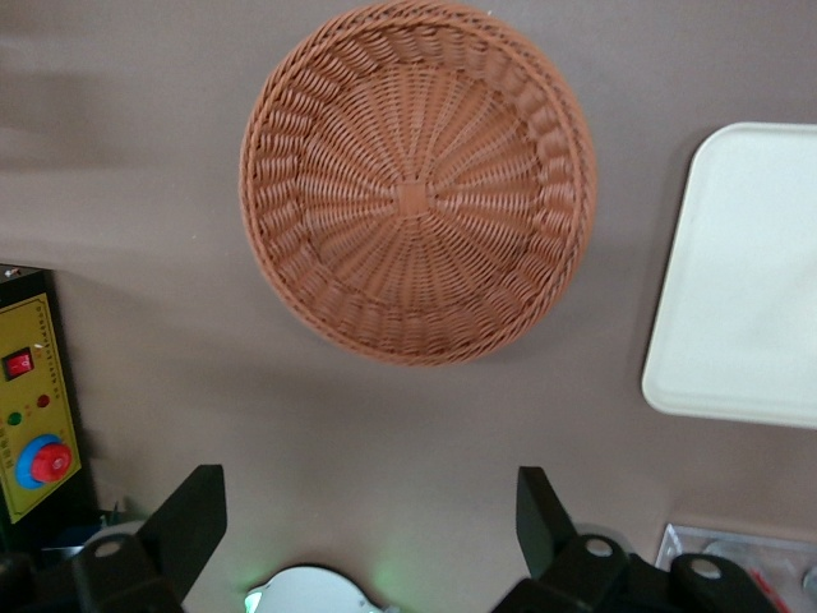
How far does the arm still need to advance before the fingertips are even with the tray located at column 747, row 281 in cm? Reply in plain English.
Along where the gripper points, the separation between its tips and the tray is 28.5cm.
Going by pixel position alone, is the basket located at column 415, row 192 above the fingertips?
Yes.
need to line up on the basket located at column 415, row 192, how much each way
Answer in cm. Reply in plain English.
To center the basket on the tool axis, the gripper moves 1.7cm to the right and 11.2cm up.
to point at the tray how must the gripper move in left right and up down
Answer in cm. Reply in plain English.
The lateral and vertical move bringing the gripper in line with the tray is 31.4cm to the right and 3.4cm up.
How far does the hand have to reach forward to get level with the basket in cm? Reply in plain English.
Projected onto the approach axis, the distance from the fingertips to the basket comes to 30.3cm.
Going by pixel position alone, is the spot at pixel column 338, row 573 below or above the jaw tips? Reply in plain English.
The spot at pixel column 338, row 573 appears below the jaw tips in the photo.
